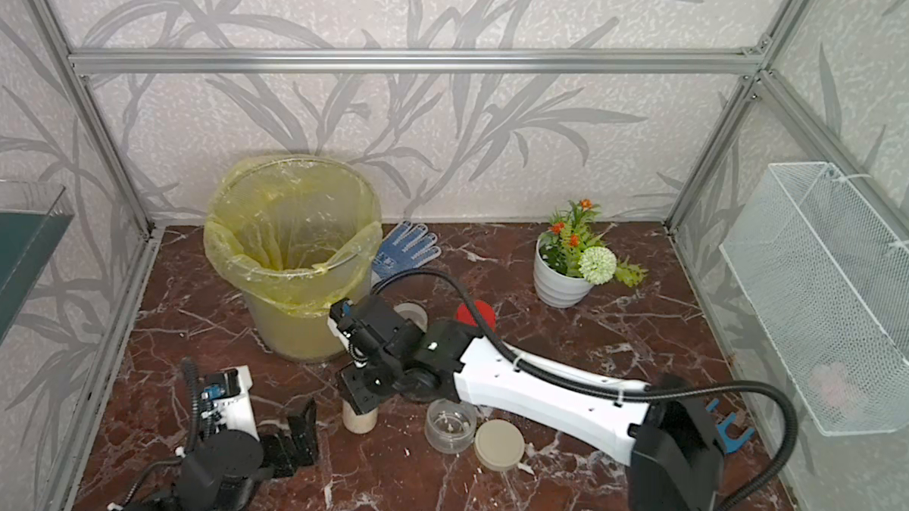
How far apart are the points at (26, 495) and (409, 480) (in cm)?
60.6
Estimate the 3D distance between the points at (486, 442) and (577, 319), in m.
0.32
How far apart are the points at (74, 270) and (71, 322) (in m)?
0.10
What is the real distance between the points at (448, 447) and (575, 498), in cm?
20.6
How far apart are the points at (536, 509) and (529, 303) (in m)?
0.39
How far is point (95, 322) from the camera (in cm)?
108.8
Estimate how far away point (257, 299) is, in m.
0.82
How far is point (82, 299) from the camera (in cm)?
104.8
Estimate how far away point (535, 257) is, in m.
1.04
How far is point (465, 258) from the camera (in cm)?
117.5
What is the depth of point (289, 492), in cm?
86.5
